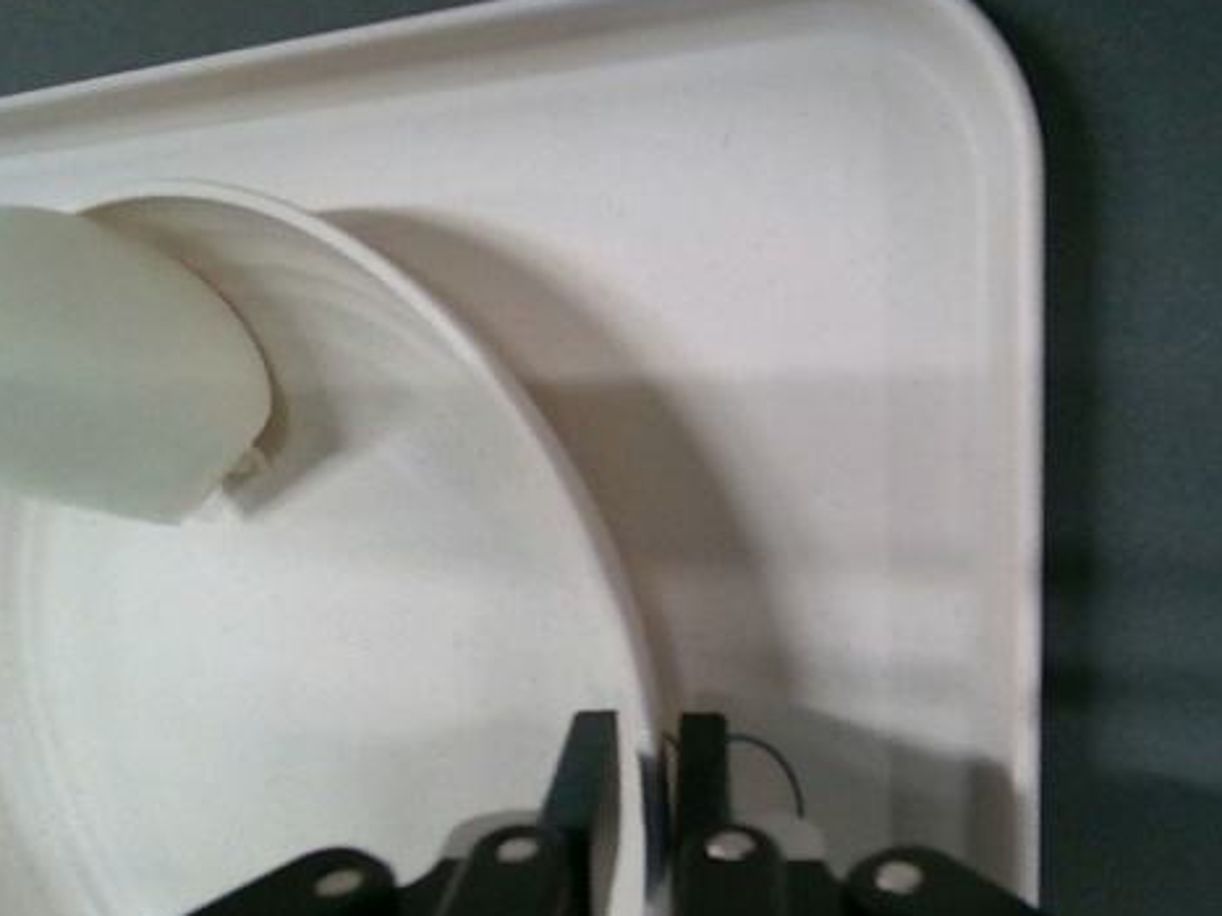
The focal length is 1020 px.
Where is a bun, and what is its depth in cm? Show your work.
Location: (58, 359)
Opposite edges: (30, 496), (92, 220)
Size in the image = sqrt((92 - 30)**2 + (496 - 220)**2) = 283 px
Physical size ~ 4.9 cm
Distance from the camera = focal length * physical size / size in the image = 1020 * 4.9 / 283 = 17.7 cm
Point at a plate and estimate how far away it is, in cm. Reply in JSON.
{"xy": [163, 692], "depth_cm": 21.9}
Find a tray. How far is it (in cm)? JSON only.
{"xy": [841, 323], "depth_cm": 15.4}
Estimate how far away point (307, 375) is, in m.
0.193
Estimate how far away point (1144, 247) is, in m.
0.137
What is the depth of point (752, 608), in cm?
16.5
